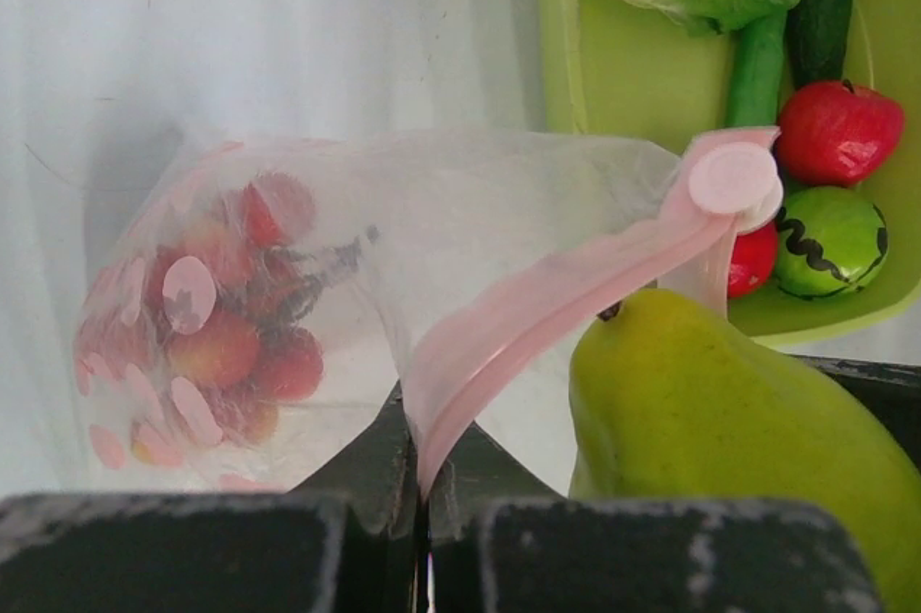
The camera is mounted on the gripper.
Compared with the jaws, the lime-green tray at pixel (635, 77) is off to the right.
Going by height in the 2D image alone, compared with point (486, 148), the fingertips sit lower.
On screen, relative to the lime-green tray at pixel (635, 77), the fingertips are lower.
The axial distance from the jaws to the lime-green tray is 33 centimetres.
